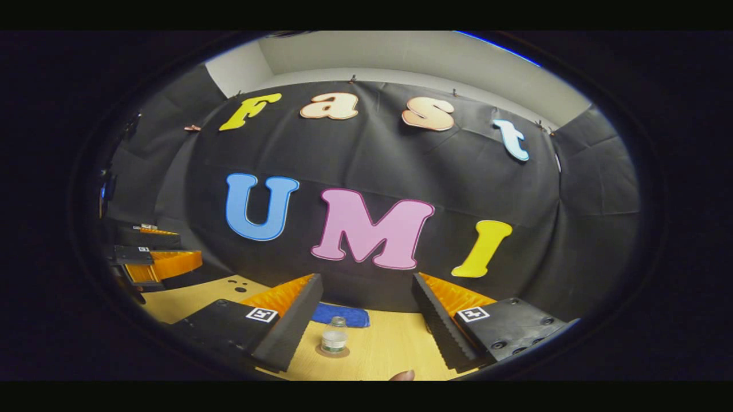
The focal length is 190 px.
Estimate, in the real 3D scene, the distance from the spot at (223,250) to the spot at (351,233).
roughly 58.4 cm
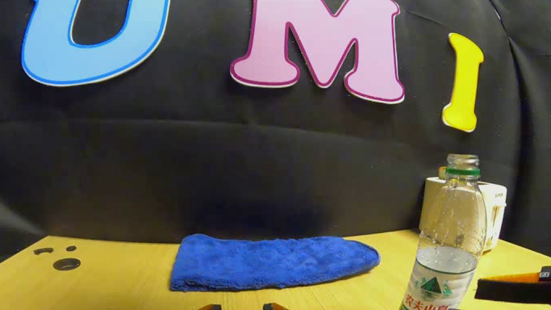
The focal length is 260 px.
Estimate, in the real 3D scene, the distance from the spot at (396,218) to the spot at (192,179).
roughly 46.5 cm
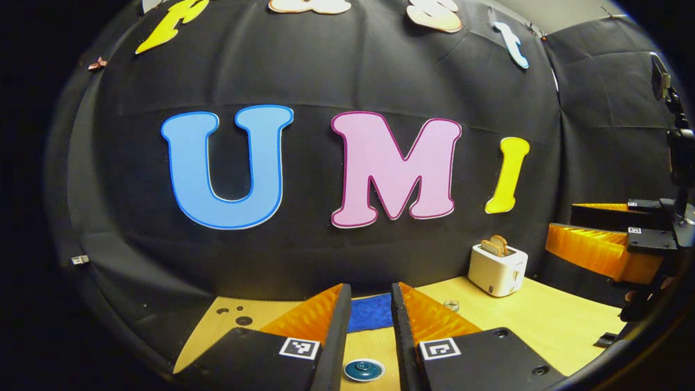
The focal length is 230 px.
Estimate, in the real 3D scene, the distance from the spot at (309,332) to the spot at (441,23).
roughly 83.5 cm
